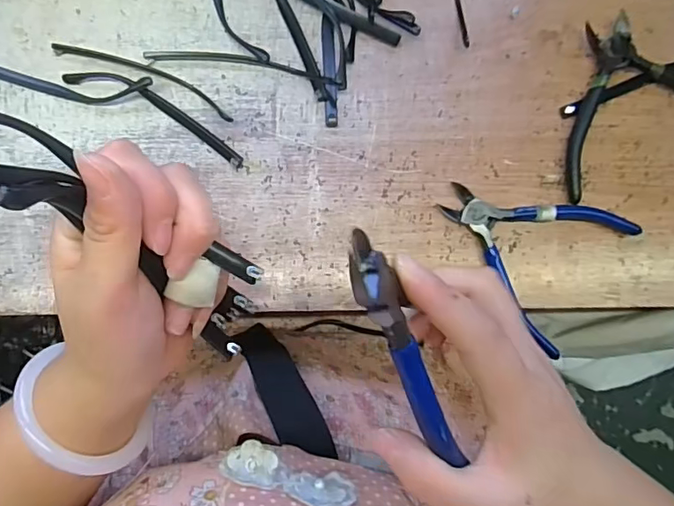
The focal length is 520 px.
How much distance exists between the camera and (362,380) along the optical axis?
0.410m

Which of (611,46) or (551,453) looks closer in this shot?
(551,453)

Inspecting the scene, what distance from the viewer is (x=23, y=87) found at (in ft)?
1.125

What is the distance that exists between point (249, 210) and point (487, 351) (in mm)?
205

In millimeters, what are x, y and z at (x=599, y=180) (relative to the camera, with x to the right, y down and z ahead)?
(173, -49, 379)

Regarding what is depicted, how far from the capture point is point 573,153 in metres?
0.368

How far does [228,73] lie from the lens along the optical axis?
35.9 centimetres

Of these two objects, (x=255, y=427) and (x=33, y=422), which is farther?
(x=255, y=427)

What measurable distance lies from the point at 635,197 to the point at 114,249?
13.68 inches

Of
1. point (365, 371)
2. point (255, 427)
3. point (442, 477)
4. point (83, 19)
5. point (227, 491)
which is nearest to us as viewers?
point (442, 477)

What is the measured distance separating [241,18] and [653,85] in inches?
11.16

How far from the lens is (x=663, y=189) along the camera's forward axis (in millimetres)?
382

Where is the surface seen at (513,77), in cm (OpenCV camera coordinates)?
(11.7, -12.0, 37.8)

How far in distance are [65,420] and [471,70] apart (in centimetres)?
33.1

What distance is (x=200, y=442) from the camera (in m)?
0.334

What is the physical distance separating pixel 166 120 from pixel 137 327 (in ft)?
0.688

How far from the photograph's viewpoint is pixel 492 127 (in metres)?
0.374

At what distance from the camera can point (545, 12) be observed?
386 millimetres

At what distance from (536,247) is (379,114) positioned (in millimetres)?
138

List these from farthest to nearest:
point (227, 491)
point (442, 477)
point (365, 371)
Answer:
point (365, 371), point (227, 491), point (442, 477)

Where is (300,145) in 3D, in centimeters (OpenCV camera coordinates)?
(-2.7, -7.3, 35.9)

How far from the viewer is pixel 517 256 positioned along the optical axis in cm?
36.9
